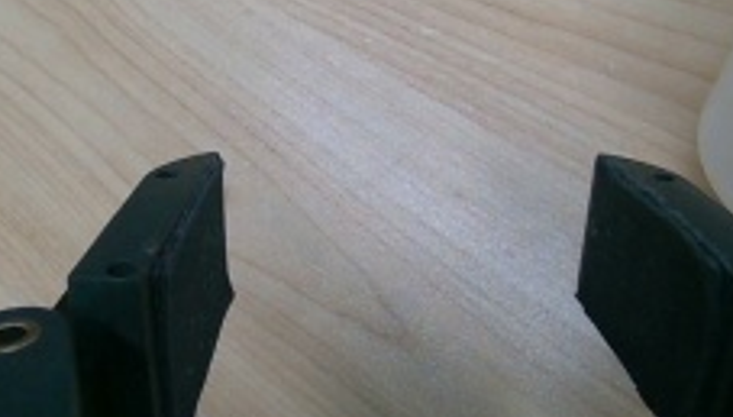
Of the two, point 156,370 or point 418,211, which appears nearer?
point 156,370

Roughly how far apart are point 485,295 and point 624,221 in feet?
0.169

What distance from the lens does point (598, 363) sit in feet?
0.437

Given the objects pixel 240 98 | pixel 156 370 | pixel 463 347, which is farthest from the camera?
pixel 240 98

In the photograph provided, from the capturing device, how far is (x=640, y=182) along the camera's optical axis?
9.1 cm

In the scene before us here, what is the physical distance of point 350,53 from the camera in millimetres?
167

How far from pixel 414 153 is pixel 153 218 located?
8.2cm

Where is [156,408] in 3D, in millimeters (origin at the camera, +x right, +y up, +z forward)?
(-22, -21, 73)

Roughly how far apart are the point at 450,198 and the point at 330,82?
4.0cm

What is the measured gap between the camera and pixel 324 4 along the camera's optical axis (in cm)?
17.4

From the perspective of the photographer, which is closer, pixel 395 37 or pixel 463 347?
pixel 463 347

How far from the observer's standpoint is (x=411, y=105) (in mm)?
160

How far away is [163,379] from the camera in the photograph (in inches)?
2.89

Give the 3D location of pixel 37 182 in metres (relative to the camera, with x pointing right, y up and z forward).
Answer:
(-0.073, 0.006, 0.153)

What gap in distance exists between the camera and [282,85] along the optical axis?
16.3 centimetres

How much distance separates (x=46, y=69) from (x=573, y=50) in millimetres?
127

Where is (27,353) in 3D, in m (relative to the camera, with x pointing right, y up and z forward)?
(-0.031, -0.013, 0.064)

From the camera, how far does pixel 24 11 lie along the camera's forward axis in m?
0.176

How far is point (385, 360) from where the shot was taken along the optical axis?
134mm

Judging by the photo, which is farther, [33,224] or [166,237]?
[33,224]

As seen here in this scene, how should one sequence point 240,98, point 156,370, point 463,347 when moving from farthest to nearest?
point 240,98
point 463,347
point 156,370

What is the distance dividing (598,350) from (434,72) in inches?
2.79

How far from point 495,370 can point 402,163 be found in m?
0.048
